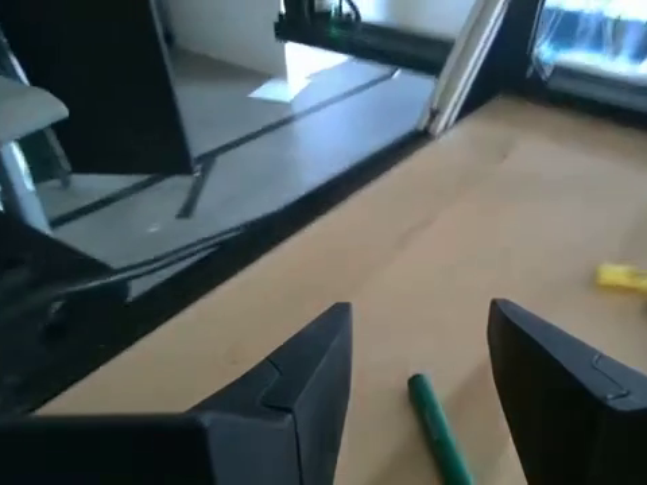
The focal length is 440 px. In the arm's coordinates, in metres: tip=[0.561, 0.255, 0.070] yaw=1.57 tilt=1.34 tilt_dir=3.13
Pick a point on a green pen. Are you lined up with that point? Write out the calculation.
Green pen: pixel (440, 430)
Spot straight below the gripper: (400, 442)
Error right in the image ≈ 0.013 m
Error up in the image ≈ 0.003 m
Image right, in the arm's axes = (cos(yaw), sin(yaw)) = (cos(1.57), sin(1.57)) = (0.001, 1.000)
Image up, in the arm's axes = (-sin(yaw), cos(yaw)) = (-1.000, 0.001)
Move = error right · image right + error up · image up = 0.013 · (0.001, 1.000) + 0.003 · (-1.000, 0.001) = (-0.003, 0.013) m
Goal = tip + move = (0.561, 0.255) + (-0.003, 0.013) = (0.558, 0.268) m
Length of the move = √((-0.003)² + 0.013²) = 0.013 m
Lined up (within 0.02 m)? 0.013 < 0.02, so yes
